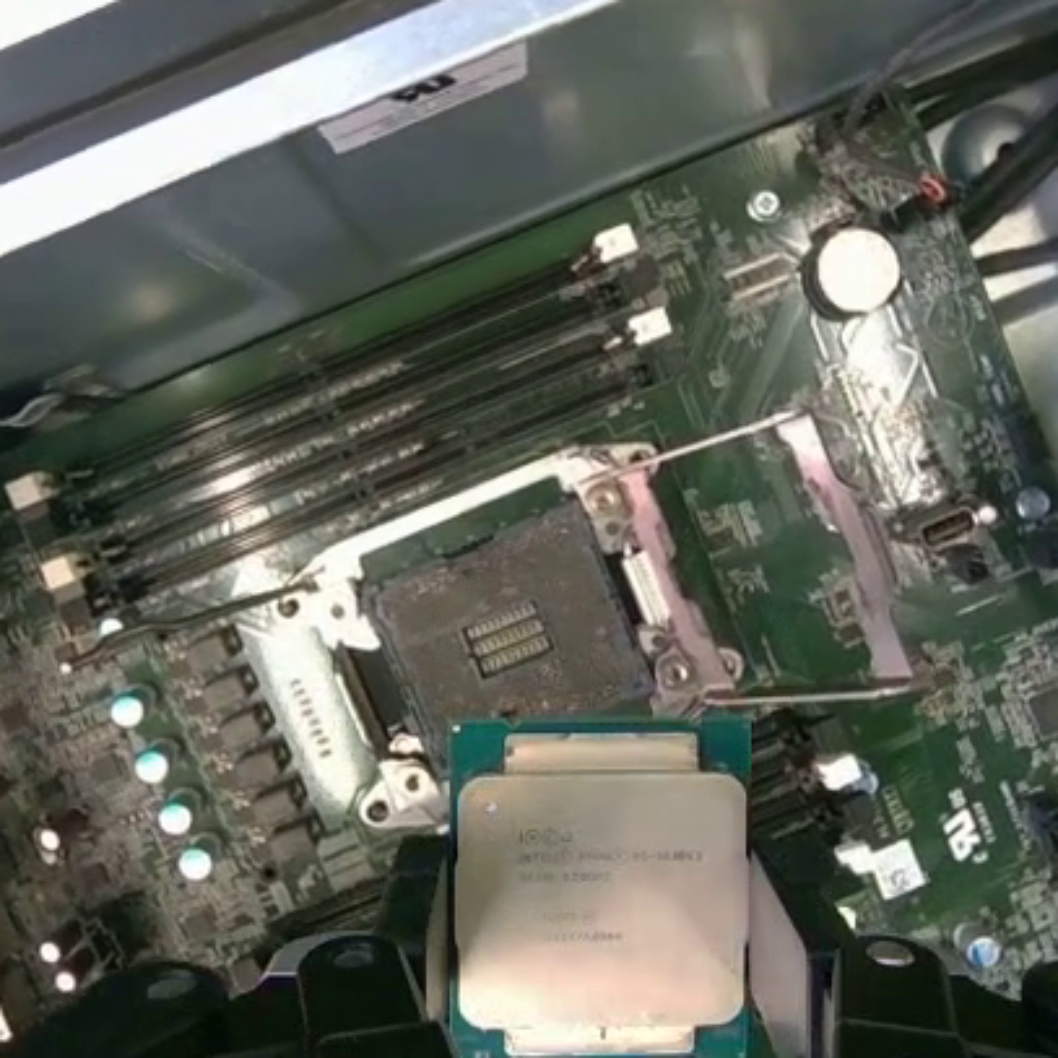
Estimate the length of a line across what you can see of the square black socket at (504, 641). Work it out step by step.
Real span: about 5.8 cm
Edges: (401, 685), (616, 594)
Span in the image = sqrt((616 - 401)^2 + (685 - 594)^2) = 233 px
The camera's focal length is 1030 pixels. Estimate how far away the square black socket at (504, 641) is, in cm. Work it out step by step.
Depth = focal length * real span / span in the image = 1030 * 5.8 / 233 = 25.6 cm
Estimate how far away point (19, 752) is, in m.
0.258
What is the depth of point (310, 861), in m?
0.261
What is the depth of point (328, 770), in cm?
25.9
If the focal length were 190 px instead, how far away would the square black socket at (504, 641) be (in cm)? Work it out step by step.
Depth = focal length * real span / span in the image = 190 * 5.8 / 233 = 4.7 cm
